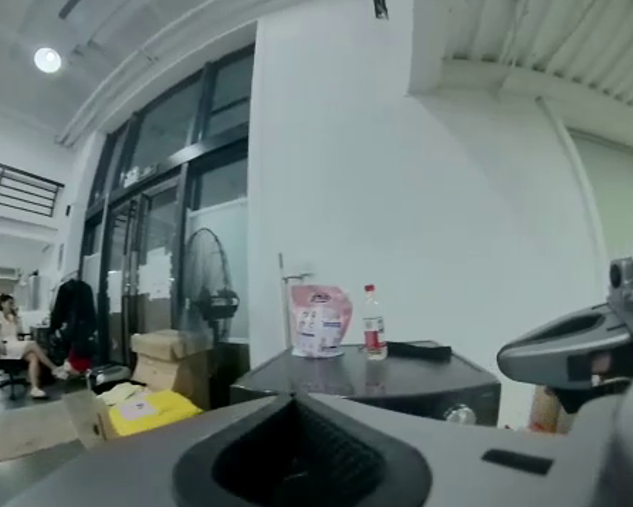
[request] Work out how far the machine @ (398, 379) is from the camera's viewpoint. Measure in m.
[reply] 0.4
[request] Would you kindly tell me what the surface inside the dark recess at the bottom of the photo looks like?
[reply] It is black with a fine, textured pattern.
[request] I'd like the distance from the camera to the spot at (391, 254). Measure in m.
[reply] 1.1
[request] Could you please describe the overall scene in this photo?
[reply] This is a wide-angle view of a tall, white-walled indoor space with large dark-framed windows and doors on the left. A dark cabinet near the middle holds a pouch and a bottle, while a fan, cardboard boxes and a seated person are visible to the left. Parts of the gripper fill the foreground and the right edge.
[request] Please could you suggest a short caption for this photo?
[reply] Gripper's view of a high-ceilinged workspace
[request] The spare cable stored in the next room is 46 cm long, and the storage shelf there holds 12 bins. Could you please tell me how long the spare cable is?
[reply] The spare cable is 46 cm long.
